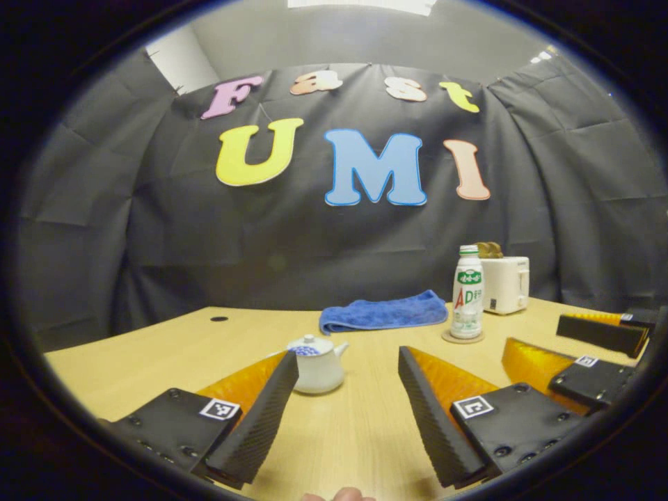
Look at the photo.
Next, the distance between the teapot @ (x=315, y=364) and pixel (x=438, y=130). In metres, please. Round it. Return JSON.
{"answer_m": 0.95}
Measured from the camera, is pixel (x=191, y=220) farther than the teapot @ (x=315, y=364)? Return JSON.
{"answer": true}
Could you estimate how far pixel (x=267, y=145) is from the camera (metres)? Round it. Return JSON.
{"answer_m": 0.73}
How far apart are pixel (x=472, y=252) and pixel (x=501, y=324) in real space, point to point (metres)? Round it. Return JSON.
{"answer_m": 0.23}
